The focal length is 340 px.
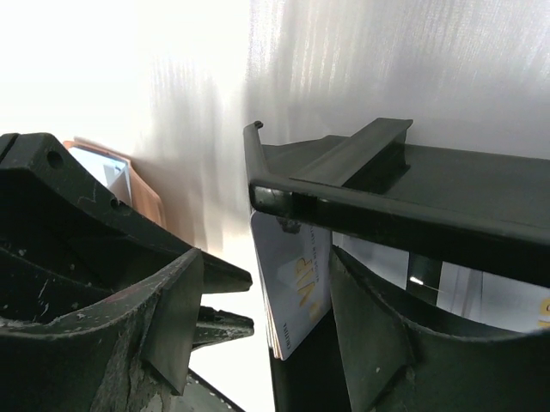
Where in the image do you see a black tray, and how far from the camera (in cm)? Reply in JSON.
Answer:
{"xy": [404, 206], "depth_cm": 6.9}

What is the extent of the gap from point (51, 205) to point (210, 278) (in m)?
0.078

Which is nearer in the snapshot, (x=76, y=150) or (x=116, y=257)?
(x=116, y=257)

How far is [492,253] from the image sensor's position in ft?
0.199

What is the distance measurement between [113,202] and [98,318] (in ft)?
0.288

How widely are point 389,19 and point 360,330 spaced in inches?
4.29

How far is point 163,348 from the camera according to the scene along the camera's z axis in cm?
9.2

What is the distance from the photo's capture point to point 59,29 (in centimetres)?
23.7

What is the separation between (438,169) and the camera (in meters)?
0.106

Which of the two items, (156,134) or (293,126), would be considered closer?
(293,126)

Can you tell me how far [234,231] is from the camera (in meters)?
0.224

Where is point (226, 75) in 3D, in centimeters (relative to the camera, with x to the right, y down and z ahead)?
(-2.5, -6.9, 17.3)

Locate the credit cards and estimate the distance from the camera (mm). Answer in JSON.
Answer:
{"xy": [292, 292], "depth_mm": 146}

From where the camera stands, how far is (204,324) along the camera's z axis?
150 mm

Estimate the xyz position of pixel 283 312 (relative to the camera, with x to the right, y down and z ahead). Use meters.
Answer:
(0.004, 0.045, 0.146)

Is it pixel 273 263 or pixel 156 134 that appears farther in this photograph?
pixel 156 134

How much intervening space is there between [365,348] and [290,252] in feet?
0.170

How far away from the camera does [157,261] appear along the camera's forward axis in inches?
6.23

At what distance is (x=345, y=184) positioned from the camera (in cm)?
8.2
